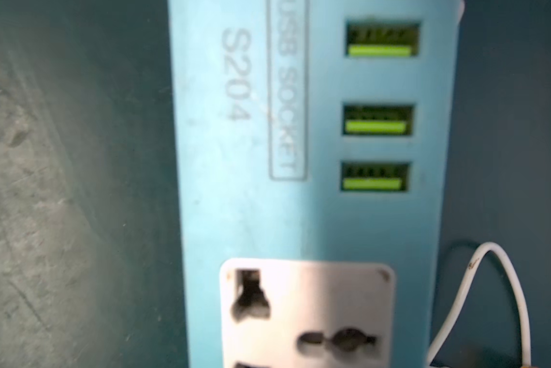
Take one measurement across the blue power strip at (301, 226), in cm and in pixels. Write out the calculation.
True span ≈ 5.5 cm
Edges: (181, 226), (438, 226)
Span in the image = 438 − 181 = 257 px
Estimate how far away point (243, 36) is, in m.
0.061
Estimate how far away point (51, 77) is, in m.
0.199
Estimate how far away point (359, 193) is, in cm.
6.8
